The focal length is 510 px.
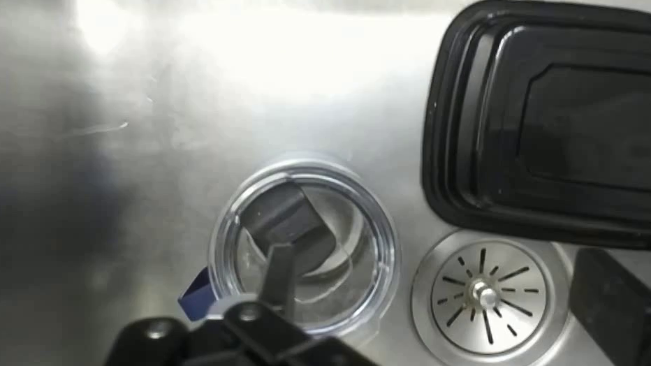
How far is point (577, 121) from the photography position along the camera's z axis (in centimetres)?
29.3

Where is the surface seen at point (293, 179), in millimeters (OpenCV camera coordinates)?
(-15, -2, 245)

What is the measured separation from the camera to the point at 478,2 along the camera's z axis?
332mm

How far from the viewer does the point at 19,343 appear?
0.854 ft

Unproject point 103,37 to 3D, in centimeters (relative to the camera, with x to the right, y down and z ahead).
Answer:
(-14.1, -9.2, 33.4)

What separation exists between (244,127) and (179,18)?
0.079 m

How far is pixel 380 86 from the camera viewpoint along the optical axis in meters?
0.343

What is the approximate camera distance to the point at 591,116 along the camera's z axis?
0.962ft

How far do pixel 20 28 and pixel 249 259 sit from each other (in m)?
0.168

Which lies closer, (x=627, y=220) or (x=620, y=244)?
(x=627, y=220)

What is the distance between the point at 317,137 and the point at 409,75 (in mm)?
74

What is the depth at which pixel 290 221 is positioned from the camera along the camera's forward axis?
0.248 metres

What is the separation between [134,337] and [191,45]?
26.8cm

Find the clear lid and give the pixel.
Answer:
(313, 245)

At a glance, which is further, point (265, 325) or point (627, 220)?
point (627, 220)

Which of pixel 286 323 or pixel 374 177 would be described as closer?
pixel 286 323

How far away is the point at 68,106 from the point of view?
1.036 feet

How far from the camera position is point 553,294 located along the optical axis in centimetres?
36.2
